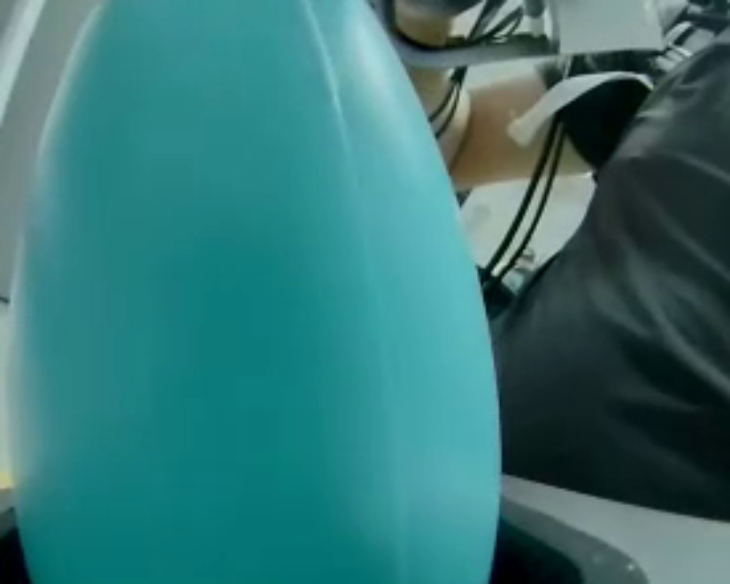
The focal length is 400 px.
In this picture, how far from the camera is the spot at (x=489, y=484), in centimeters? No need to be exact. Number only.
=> 7
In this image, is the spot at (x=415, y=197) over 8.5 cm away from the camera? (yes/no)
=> No
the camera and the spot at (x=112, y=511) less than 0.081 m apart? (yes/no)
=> Yes
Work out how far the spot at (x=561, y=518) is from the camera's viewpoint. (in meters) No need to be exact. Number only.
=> 0.08
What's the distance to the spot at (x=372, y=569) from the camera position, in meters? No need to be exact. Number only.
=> 0.05
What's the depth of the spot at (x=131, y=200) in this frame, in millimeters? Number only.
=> 50
